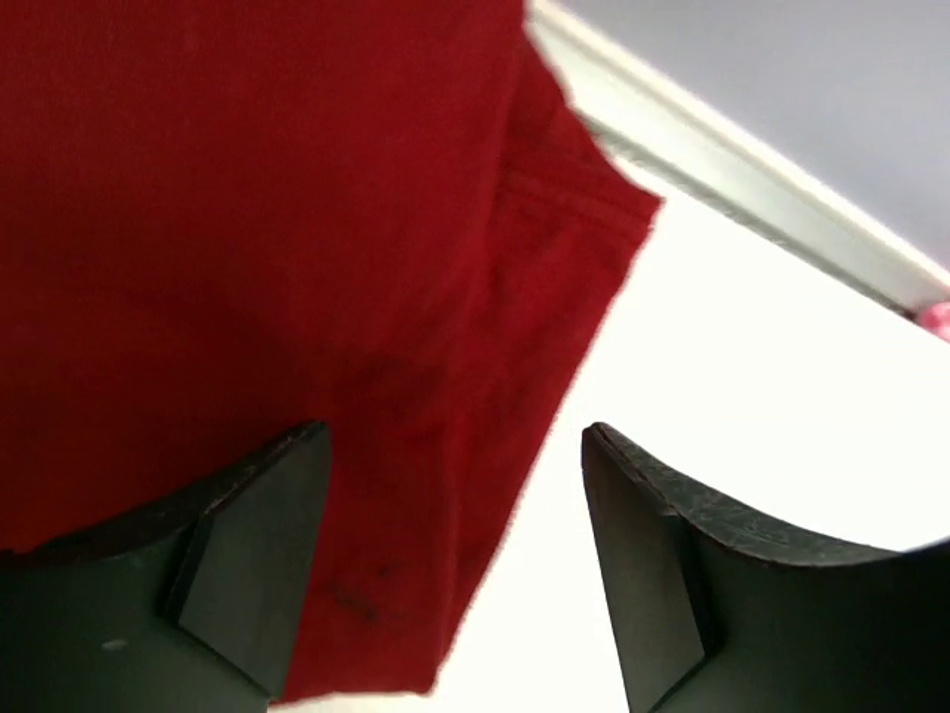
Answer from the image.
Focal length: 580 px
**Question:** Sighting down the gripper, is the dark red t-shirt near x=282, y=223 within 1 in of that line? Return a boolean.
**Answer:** False

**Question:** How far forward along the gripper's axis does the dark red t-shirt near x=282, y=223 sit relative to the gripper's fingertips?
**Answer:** Approximately 2.8 cm

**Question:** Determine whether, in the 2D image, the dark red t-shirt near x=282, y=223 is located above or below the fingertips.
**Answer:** Above

